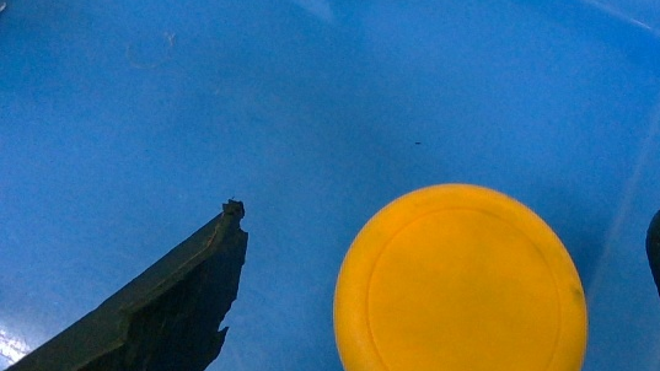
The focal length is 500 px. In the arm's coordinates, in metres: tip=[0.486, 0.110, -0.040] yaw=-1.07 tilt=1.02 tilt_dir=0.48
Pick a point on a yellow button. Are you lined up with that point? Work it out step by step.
Yellow button: pixel (459, 291)
Where the gripper would land if lowered vertically: (442, 230)
Offset right in the image ≈ -0.001 m
Offset up in the image ≈ -0.016 m
Image right, in the arm's axes = (cos(yaw), sin(yaw)) = (cos(-1.07), sin(-1.07)) = (0.480, -0.877)
Image up, in the arm's axes = (-sin(yaw), cos(yaw)) = (0.877, 0.480)
Move = offset right · image right + offset up · image up = -0.001 · (0.480, -0.877) + (-0.016) · (0.877, 0.480) = (-0.015, -0.007) m
New position = tip + move = (0.486, 0.110) + (-0.015, -0.007) = (0.471, 0.103) m
Distance to move = √((-0.015)² + (-0.007)²) = 0.017 m
Lined up (within 0.02 m)? 0.017 < 0.02, so yes
